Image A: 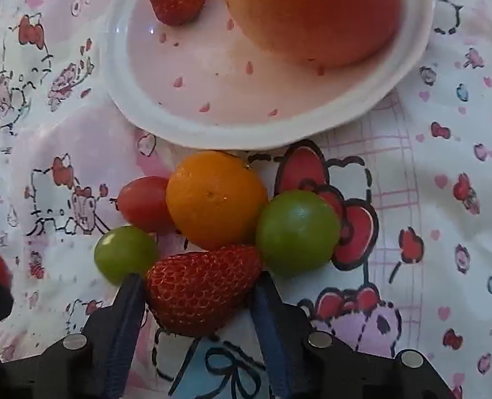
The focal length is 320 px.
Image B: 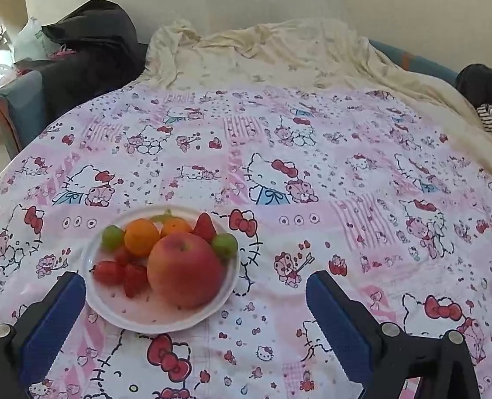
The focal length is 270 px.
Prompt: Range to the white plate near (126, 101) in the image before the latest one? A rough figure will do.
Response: About 16cm

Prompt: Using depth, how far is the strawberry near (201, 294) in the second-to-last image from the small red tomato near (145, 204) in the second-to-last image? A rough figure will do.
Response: About 6cm

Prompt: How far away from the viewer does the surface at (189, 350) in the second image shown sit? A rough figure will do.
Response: About 24cm

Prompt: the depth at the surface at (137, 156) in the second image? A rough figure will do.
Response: About 50cm

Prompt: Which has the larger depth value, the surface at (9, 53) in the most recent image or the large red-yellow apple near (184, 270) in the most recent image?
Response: The surface at (9, 53) in the most recent image

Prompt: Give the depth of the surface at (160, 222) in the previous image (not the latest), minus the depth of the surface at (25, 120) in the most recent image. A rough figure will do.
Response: -31cm

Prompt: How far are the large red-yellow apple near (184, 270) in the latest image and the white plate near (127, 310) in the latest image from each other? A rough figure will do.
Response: About 9cm

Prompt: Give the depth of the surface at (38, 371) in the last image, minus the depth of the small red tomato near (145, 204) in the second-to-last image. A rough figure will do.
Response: -9cm

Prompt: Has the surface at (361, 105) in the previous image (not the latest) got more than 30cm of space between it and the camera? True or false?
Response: False

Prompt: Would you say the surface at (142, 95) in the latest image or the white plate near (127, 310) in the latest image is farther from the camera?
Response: The surface at (142, 95) in the latest image

